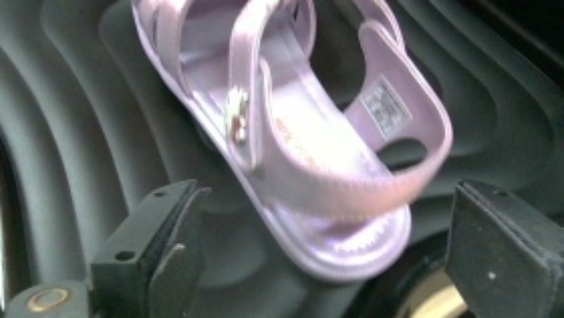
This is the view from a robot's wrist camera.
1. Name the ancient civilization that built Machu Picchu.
Machu Picchu was built by the Inca civilization.
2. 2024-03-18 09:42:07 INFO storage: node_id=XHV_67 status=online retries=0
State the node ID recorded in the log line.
The node ID is XHV_67.
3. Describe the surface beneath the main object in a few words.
A dark surface with wavy ridges
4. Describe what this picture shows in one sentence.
A shiny pale pink-purple sandal with a metallic buckle lies on a dark, wavy-ridged surface, with two black gripper jaws in the foreground.
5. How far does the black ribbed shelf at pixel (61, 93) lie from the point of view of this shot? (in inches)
7.6 inches
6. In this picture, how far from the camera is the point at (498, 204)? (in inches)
3.6 inches
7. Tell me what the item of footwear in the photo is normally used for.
It is worn on the foot to protect the sole while keeping the foot cool in warm weather.
